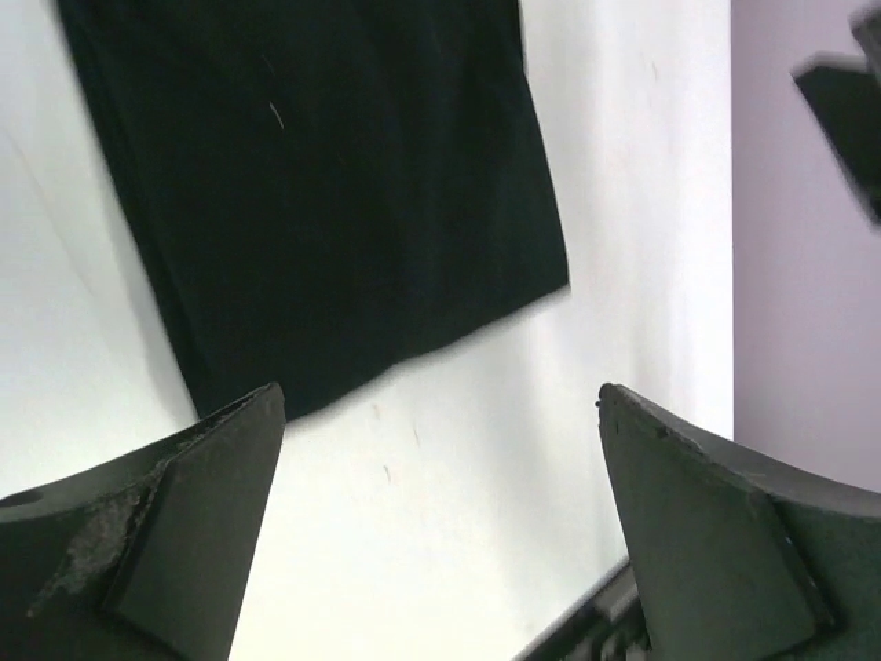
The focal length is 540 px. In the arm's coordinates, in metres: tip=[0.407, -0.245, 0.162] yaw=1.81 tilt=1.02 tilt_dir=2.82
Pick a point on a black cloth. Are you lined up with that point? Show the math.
Black cloth: at (328, 164)
Where the gripper would land if lowered vertically: (249, 353)
Gap right in the picture ≈ 0.044 m
Gap up in the picture ≈ 0.094 m
Picture right, in the arm's axes = (cos(yaw), sin(yaw)) = (cos(1.81), sin(1.81)) = (-0.237, 0.972)
Picture up, in the arm's axes = (-sin(yaw), cos(yaw)) = (-0.972, -0.237)
Move = gap right × picture right + gap up × picture up = 0.044 × (-0.237, 0.972) + 0.094 × (-0.972, -0.237) = (-0.102, 0.020) m
Goal = tip + move = (0.407, -0.245) + (-0.102, 0.020) = (0.305, -0.225) m
Distance to move = √((-0.102)² + 0.020²) = 0.104 m
Lined up (within 0.02 m)? 0.104 ≥ 0.02, so no
